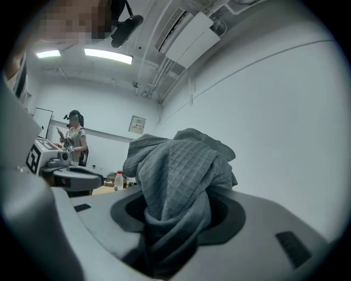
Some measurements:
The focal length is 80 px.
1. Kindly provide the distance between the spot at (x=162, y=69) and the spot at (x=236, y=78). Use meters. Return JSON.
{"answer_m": 1.82}
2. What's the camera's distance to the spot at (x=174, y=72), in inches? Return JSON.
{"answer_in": 73}
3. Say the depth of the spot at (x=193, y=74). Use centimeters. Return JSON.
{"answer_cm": 162}
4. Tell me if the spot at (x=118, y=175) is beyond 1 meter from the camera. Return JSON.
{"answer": false}
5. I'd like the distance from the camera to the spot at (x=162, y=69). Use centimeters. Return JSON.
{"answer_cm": 168}
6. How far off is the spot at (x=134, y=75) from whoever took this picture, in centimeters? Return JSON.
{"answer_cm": 200}
